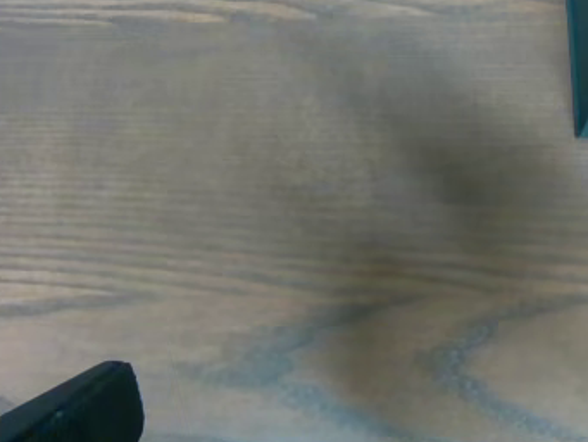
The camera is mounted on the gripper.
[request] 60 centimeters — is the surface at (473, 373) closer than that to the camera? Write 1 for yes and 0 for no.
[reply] 1
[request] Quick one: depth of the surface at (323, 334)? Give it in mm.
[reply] 290 millimeters
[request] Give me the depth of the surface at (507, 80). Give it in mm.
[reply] 315 millimeters
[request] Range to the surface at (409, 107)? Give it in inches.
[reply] 12.7 inches
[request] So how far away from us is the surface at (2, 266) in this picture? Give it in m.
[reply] 0.342 meters
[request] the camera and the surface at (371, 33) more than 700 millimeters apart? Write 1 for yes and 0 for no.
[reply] 0
